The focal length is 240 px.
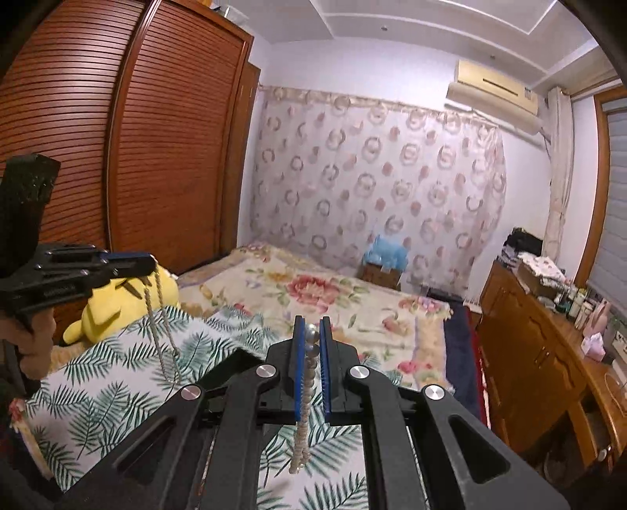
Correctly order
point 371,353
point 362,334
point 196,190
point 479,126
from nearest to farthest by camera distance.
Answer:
1. point 371,353
2. point 362,334
3. point 196,190
4. point 479,126

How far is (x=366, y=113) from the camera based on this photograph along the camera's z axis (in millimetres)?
1732

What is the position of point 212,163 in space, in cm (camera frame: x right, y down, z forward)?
(-55.2, -55.9, 117.4)

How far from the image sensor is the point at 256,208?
234.8 cm

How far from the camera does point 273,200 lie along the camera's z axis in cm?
226.2

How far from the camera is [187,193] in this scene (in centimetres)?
107.7

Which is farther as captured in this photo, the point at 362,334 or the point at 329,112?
the point at 329,112

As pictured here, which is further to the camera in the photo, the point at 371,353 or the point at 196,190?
the point at 196,190

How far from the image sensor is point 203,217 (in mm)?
1245

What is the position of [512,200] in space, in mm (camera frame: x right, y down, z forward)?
(1716, -554, 1487)

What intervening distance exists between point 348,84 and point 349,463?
237.5cm

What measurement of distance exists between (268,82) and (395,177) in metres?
1.57

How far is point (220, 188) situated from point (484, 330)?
86.56 inches

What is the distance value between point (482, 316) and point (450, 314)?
0.85m

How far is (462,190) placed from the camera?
164.7 centimetres

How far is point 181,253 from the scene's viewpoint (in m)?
1.16

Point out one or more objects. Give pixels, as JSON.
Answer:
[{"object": "cloth", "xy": [98, 392]}, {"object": "wardrobe", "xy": [117, 137]}]

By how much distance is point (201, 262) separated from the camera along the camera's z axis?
4.351 ft
